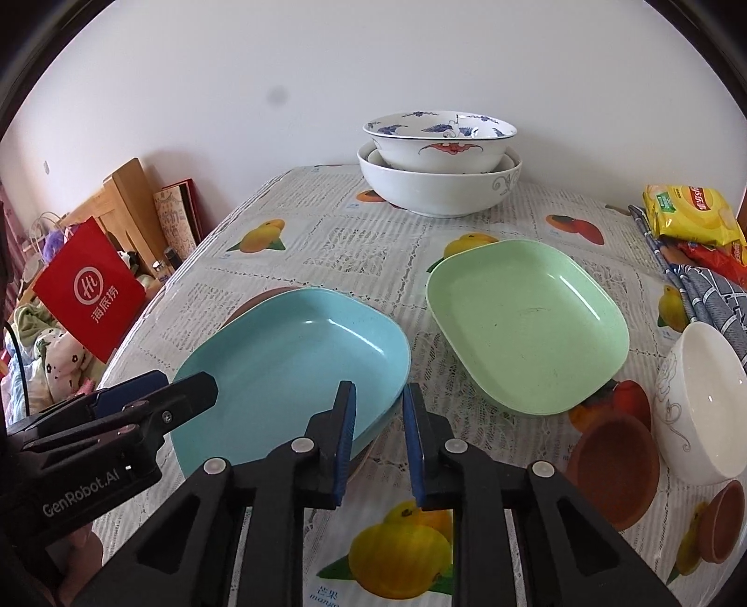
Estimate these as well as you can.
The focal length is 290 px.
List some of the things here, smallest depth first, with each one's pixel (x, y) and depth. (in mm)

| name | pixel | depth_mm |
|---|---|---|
| green plate | [535, 333] | 197 |
| white bowl | [441, 142] | 222 |
| white bowl | [427, 194] | 259 |

